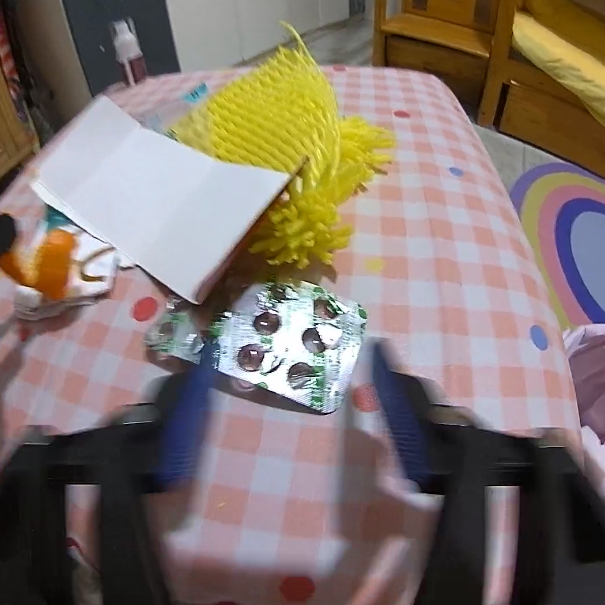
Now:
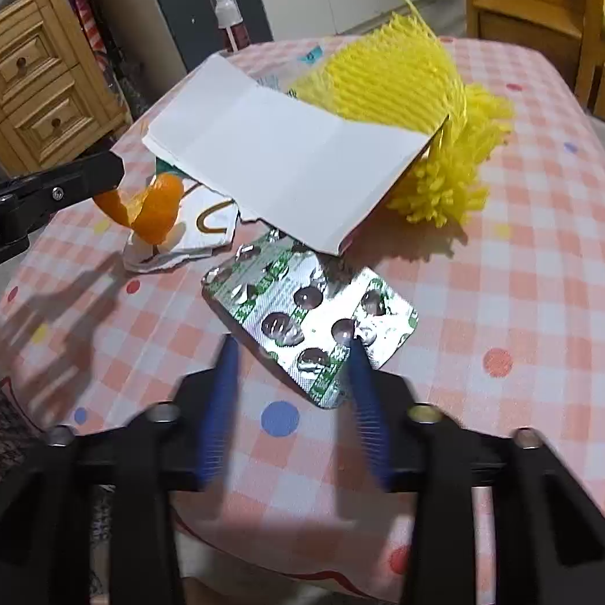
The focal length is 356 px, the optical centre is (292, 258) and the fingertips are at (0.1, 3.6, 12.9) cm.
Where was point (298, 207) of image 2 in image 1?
[168, 253]
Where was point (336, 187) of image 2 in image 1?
[203, 233]
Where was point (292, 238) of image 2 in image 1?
[163, 285]
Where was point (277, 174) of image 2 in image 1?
[152, 219]
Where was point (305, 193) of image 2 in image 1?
[175, 239]
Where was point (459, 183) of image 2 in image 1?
[318, 224]
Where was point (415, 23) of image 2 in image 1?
[301, 56]
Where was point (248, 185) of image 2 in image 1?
[126, 231]
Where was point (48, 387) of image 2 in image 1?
out of view
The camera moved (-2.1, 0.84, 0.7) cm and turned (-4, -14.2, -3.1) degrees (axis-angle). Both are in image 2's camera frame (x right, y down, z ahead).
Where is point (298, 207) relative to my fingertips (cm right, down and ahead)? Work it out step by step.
Same point in image 1: (168, 253)
Lens distortion: too large to triangulate
Depth by eye ≈ 18.2 cm
Right of the camera = (x - centre x) * depth / focal length = (298 - 292) * 18.2 / 356 = 0.3 cm
Down from the camera = (y - centre y) * depth / focal length = (207 - 258) * 18.2 / 356 = -2.6 cm
Offset = (right, down, depth) - fingertips = (0.3, -2.6, 18.2) - (0.1, 3.6, 12.9) = (0.2, -6.2, 5.3) cm
Would the fingertips close on that exact spot? no
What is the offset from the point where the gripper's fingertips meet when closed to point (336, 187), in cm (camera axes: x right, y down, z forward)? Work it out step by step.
Same point in image 1: (203, 233)
Lens distortion: too large to triangulate
Depth by eye ≈ 17.2 cm
Right of the camera = (x - centre x) * depth / focal length = (336 - 292) * 17.2 / 356 = 2.1 cm
Down from the camera = (y - centre y) * depth / focal length = (187 - 258) * 17.2 / 356 = -3.4 cm
Offset = (right, down, depth) - fingertips = (2.1, -3.4, 17.2) - (0.1, 3.6, 12.9) = (2.0, -7.0, 4.3) cm
Would the fingertips close on that exact spot? no
